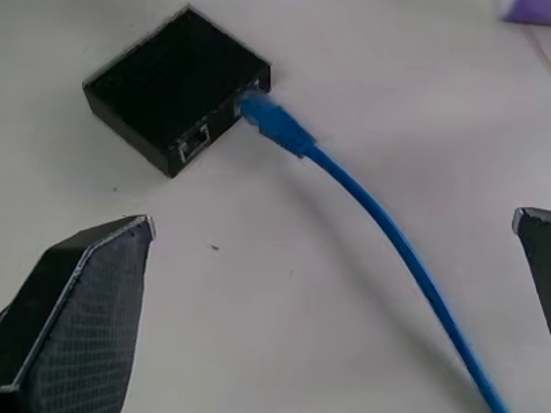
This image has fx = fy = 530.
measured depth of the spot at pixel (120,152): 20.2 cm
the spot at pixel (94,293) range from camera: 7.5 cm
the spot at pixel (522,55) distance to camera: 22.6 cm
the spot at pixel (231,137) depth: 20.6 cm
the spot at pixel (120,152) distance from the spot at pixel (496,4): 18.0 cm
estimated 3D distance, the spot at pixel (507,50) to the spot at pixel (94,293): 21.4 cm
